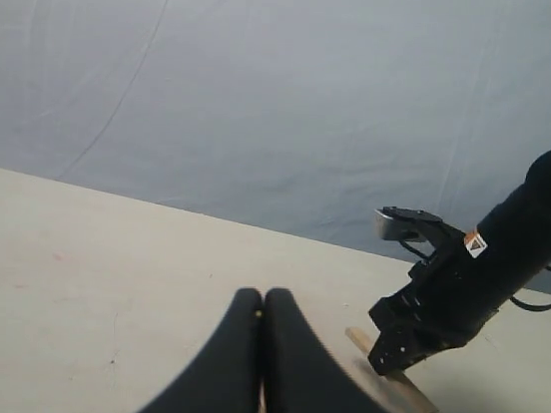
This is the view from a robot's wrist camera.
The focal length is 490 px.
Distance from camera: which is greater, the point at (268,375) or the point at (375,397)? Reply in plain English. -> Probably the point at (375,397).
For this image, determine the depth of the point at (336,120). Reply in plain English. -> Around 0.894 m.
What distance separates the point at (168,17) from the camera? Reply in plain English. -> Maybe 0.747 m.
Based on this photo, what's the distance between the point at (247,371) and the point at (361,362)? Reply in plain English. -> Looks like 0.479 m.
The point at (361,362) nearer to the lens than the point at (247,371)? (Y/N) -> N.
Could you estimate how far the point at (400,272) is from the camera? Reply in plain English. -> Estimated at 0.803 m.
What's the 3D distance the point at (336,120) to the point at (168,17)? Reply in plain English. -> Around 0.341 m, point to point.
